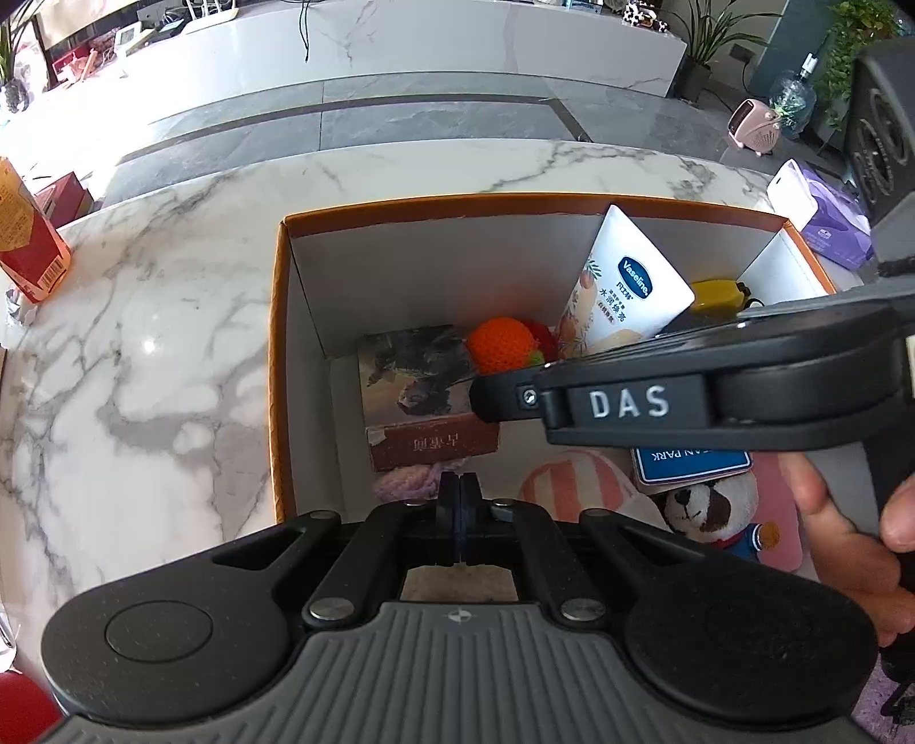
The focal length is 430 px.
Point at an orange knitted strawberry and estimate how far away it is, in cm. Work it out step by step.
Position in the image: (500, 344)
Endpoints: (469, 351), (534, 338)
Apparent size = √((534 - 469)² + (351 - 338)²) = 66 px
Real size ≈ 3.7 cm
Distance from the camera = focal length · real size / apparent size = 430 · 3.7 / 66 = 24.1 cm
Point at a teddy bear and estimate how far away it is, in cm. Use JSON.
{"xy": [713, 513], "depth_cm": 16.9}
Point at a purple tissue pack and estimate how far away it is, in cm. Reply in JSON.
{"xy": [792, 194], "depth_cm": 36.6}
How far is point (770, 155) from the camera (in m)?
1.386
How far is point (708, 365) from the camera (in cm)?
6.9
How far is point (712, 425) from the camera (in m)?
0.071
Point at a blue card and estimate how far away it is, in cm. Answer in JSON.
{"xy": [659, 466], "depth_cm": 18.2}
